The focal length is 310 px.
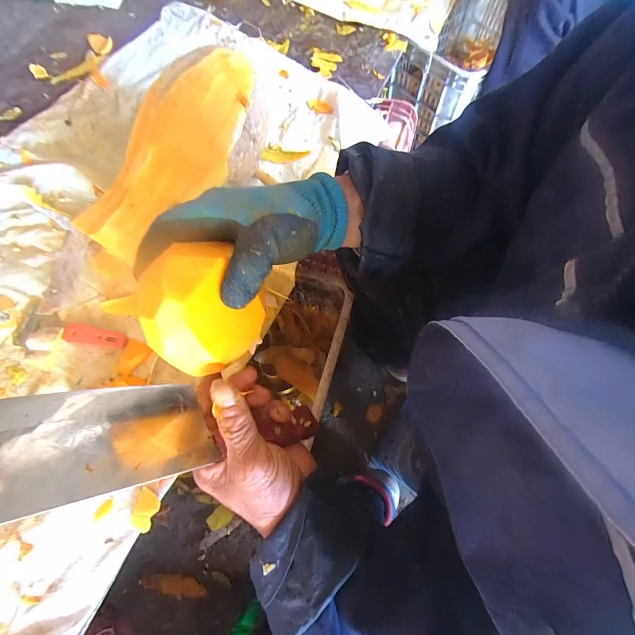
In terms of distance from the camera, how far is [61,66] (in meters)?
0.542

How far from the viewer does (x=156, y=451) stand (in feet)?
0.732

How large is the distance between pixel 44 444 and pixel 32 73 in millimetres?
674

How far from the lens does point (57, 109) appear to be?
0.513 meters

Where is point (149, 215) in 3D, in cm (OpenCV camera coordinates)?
(-19.7, -12.0, 36.6)

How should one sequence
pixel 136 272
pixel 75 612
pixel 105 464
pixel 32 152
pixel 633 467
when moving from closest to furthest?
pixel 633 467 → pixel 105 464 → pixel 136 272 → pixel 75 612 → pixel 32 152

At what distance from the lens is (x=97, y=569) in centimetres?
33.8

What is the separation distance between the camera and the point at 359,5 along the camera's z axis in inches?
24.69

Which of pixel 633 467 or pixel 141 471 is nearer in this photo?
pixel 633 467

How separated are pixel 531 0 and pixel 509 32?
47 millimetres

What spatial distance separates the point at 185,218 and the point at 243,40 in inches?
22.41

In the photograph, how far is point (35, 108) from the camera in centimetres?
51.8

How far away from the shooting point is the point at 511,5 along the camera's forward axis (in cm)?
55.5

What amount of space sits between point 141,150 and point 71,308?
0.230 metres

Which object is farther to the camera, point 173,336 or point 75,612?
point 75,612

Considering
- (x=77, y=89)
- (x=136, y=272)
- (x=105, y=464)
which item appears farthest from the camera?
(x=77, y=89)

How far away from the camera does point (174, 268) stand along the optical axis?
0.215 m

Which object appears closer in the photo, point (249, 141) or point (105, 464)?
point (105, 464)

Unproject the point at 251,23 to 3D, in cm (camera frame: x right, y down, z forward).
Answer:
(-12.8, -57.4, 61.0)

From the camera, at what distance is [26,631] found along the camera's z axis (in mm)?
314

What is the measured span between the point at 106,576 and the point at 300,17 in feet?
3.133

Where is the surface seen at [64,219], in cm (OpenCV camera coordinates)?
(-37.3, -14.4, 46.0)

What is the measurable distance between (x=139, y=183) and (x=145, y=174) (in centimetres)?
1.3
